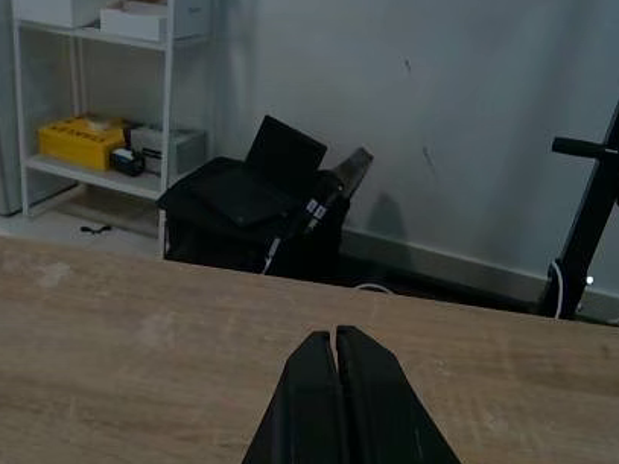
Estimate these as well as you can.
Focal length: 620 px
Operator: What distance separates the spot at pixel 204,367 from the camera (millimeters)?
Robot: Estimated at 335 mm.
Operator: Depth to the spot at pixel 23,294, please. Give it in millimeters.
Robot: Somewhere near 376 mm.
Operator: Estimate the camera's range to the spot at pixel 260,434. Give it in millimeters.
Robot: I'd estimate 79 mm.
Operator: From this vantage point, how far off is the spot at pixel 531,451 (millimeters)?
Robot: 309 mm, roughly.
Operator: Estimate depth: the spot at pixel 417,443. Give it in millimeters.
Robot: It's about 76 mm away.
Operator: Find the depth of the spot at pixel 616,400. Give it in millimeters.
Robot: I'd estimate 354 mm.
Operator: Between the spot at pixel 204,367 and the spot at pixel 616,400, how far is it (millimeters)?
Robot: About 228 mm.
